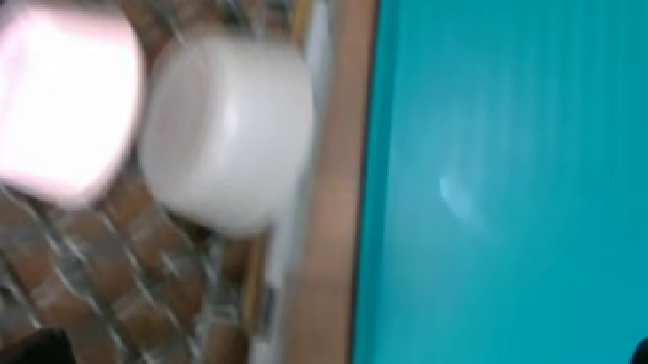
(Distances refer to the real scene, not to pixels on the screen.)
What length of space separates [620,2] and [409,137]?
0.641 ft

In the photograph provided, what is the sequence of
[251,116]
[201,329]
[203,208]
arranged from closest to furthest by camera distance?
[251,116] < [203,208] < [201,329]

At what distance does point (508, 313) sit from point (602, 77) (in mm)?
189

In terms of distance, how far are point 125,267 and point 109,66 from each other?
15.2cm

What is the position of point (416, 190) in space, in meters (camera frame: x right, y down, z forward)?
(0.067, 0.006, 0.412)

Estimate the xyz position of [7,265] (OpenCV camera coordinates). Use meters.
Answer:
(-0.209, 0.055, 0.395)

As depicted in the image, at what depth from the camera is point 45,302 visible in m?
0.396

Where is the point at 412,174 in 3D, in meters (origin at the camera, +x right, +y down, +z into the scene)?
(0.064, -0.005, 0.413)

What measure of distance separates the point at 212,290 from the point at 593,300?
0.269m

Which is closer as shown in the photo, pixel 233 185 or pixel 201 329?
pixel 233 185

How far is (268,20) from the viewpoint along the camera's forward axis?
0.409 meters

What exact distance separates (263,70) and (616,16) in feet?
0.952

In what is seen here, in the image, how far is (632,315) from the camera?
1.334ft

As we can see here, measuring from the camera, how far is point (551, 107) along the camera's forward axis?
41.7 centimetres

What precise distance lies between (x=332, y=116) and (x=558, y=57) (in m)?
0.175

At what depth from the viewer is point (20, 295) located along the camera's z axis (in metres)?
0.392

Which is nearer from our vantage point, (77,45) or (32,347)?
(32,347)

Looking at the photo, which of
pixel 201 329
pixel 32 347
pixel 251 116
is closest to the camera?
pixel 32 347

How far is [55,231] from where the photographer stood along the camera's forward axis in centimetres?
39.7

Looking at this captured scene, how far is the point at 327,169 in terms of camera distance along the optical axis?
0.415 m

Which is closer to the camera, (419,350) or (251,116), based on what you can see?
(251,116)

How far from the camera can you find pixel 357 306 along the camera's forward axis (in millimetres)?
396

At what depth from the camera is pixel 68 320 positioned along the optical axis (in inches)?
15.56
